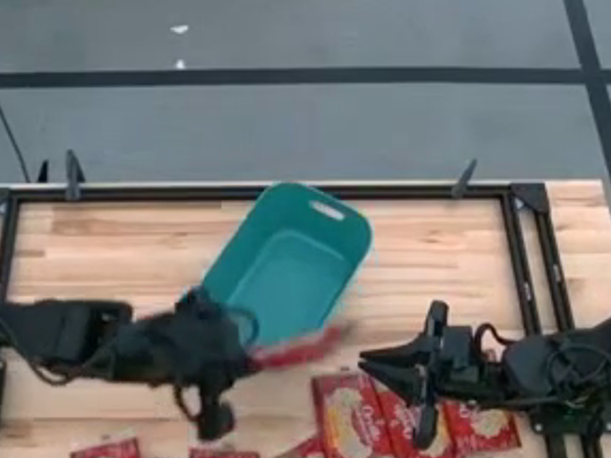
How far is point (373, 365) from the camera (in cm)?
81.4
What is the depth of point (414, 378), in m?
0.78
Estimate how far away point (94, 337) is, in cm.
70.5
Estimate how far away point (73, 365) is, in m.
0.68
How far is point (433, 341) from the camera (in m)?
0.82
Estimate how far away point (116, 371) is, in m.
0.72
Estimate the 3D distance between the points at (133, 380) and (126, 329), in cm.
8.7
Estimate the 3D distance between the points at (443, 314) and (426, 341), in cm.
4.2
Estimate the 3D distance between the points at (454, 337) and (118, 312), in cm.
36.7
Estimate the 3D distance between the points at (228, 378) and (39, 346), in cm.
21.9
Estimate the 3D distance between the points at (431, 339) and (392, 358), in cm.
5.2
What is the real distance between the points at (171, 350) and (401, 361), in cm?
31.4
